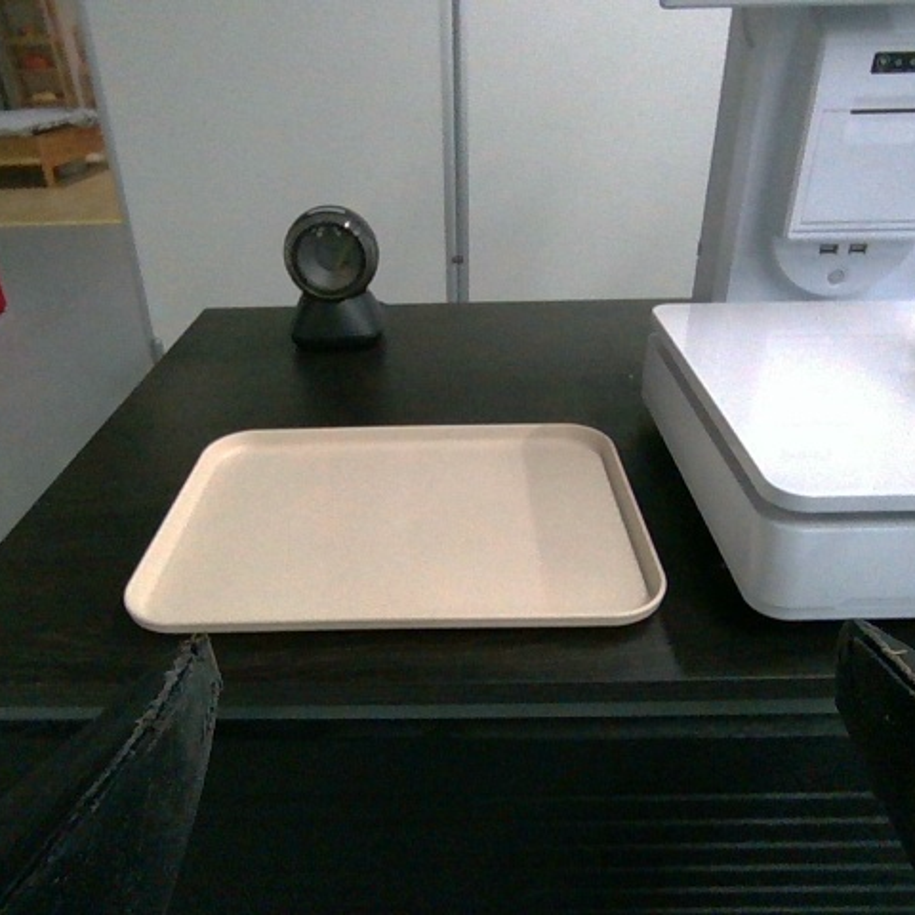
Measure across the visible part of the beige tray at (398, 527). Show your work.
Physical size ≈ 30.4 cm
Opposite edges: (160, 531), (642, 524)
Size in pixels = sqrt((642 - 160)^2 + (531 - 524)^2) = 482 px
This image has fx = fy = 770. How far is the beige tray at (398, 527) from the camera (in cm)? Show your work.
Distance = focal length * physical size / size in pixels = 770 * 30.4 / 482 = 48.6 cm
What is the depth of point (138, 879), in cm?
8.1
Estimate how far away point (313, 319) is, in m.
0.760
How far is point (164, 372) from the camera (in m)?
0.728
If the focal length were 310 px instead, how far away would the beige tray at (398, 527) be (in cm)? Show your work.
Distance = focal length * physical size / size in pixels = 310 * 30.4 / 482 = 19.6 cm
